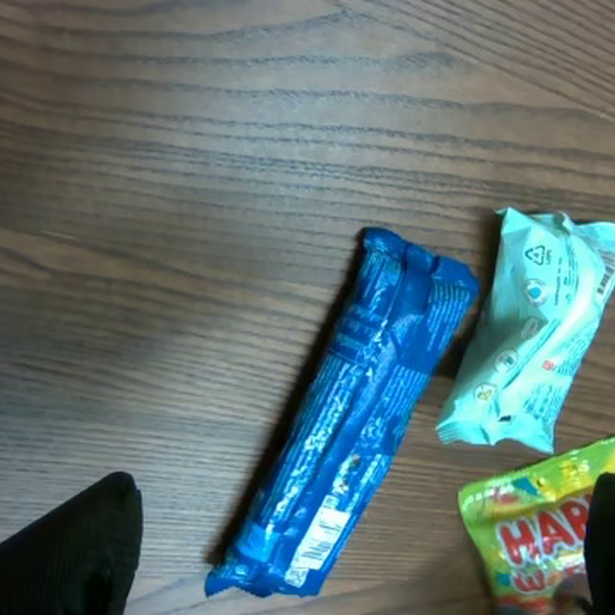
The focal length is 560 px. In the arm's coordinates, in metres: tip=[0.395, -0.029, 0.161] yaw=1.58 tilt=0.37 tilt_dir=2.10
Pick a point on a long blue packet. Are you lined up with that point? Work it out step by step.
Long blue packet: pixel (405, 310)
Where the gripper would land: (236, 284)
Offset right in the image ≈ 0.072 m
Offset up in the image ≈ -0.011 m
Image right, in the arm's axes = (cos(yaw), sin(yaw)) = (cos(1.58), sin(1.58)) = (-0.009, 1.000)
Image up, in the arm's axes = (-sin(yaw), cos(yaw)) = (-1.000, -0.009)
Move = offset right × image right + offset up × image up = 0.072 × (-0.009, 1.000) + (-0.011) × (-1.000, -0.009) = (0.010, 0.072) m
New position = tip + move = (0.395, -0.029) + (0.010, 0.072) = (0.405, 0.043) m
Length of the move = √(0.010² + 0.072²) = 0.073 m
Lined up (within 0.02 m)? 0.073 ≥ 0.02, so no
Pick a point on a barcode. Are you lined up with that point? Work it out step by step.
Barcode: pixel (610, 257)
Where the gripper would land: (236, 284)
Offset right in the image ≈ 0.184 m
Offset up in the image ≈ 0.007 m
Image right, in the arm's axes = (cos(yaw), sin(yaw)) = (cos(1.58), sin(1.58)) = (-0.009, 1.000)
Image up, in the arm's axes = (-sin(yaw), cos(yaw)) = (-1.000, -0.009)
Move = offset right × image right + offset up × image up = 0.184 × (-0.009, 1.000) + 0.007 × (-1.000, -0.009) = (-0.009, 0.184) m
New position = tip + move = (0.395, -0.029) + (-0.009, 0.184) = (0.386, 0.155) m
Length of the move = √((-0.009)² + 0.184²) = 0.184 m
Lined up (within 0.02 m)? 0.184 ≥ 0.02, so no
